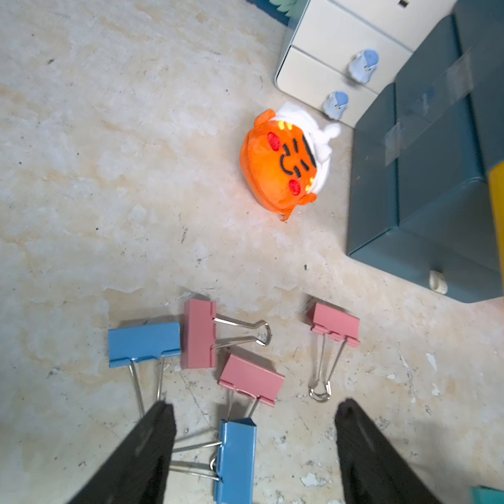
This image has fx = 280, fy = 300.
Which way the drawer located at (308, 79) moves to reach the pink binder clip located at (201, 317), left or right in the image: left.
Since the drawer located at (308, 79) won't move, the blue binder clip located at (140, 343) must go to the right in the image to meet it.
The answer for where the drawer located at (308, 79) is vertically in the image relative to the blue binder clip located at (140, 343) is up.
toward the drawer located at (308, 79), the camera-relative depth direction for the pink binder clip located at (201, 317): farther
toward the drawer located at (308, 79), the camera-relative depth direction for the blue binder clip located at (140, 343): farther
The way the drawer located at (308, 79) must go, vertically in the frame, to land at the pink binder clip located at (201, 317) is down.
